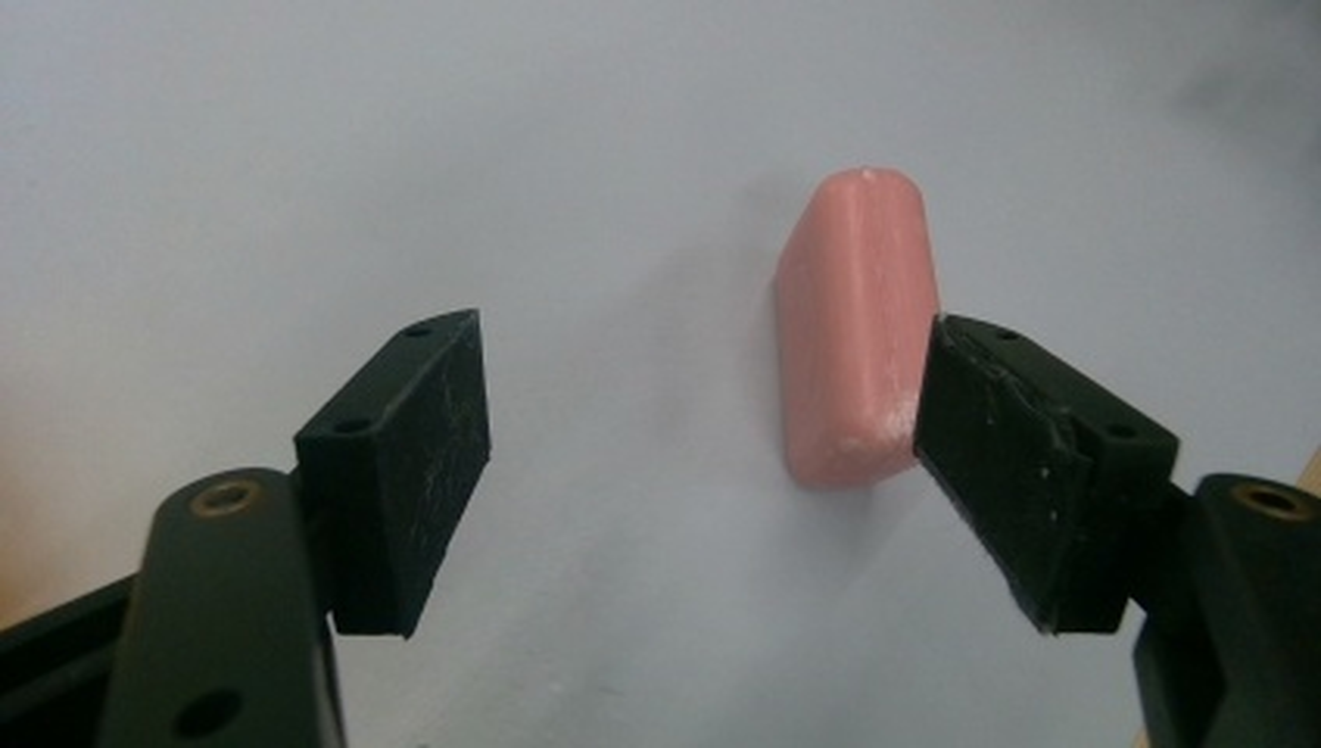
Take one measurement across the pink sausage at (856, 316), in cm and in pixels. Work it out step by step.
Real size ~ 8.2 cm
Endpoints: (856, 169), (856, 484)
Size in pixels = 484 - 169 = 315 px
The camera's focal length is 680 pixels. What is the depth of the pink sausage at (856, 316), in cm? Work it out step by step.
Depth = focal length * real size / size in pixels = 680 * 8.2 / 315 = 17.7 cm
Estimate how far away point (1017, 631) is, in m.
0.191
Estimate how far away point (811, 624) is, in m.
0.187
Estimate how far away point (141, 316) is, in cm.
20.0
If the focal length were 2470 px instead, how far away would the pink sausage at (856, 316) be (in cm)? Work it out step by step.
Depth = focal length * real size / size in pixels = 2470 * 8.2 / 315 = 64.3 cm
